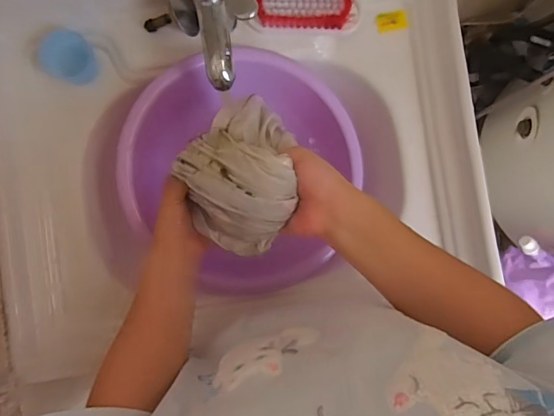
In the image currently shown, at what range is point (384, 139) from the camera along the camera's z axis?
61.2 cm

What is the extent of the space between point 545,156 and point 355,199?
1.845 ft

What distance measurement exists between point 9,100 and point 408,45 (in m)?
0.528

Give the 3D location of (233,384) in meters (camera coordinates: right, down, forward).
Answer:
(-0.030, 0.122, 0.304)

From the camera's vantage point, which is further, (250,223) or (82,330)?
(82,330)

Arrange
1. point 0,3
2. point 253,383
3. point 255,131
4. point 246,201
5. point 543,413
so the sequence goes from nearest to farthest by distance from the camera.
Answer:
1. point 543,413
2. point 253,383
3. point 246,201
4. point 255,131
5. point 0,3

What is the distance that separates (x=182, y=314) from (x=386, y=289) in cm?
20.3

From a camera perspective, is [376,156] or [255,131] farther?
[376,156]

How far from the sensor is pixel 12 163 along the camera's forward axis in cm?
56.2

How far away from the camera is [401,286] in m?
0.370

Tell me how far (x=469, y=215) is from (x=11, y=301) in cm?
58.3

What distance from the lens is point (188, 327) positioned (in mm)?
444

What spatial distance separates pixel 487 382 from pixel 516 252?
0.718 m

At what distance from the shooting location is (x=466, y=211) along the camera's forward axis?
0.561 m

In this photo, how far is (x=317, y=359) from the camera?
30.3 centimetres

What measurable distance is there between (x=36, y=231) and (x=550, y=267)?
85.3cm

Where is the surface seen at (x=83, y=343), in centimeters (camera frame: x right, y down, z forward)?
(-25.2, 17.7, 57.5)

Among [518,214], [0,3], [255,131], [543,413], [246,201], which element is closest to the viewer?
[543,413]

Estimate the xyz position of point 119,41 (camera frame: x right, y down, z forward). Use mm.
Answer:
(-208, -220, 581)

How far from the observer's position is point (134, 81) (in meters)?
0.605

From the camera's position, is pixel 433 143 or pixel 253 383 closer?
pixel 253 383

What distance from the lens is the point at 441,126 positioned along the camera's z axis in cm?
57.6

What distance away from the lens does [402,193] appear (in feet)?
1.967
